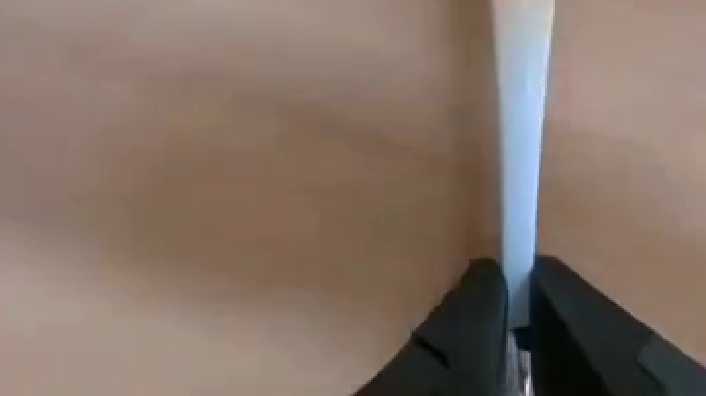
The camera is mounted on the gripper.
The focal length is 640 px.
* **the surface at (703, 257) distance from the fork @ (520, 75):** 1.9 in
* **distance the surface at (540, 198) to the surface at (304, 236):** 1.7 in
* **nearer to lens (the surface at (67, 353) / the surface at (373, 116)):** the surface at (373, 116)
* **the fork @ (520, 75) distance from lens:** 4.1 in
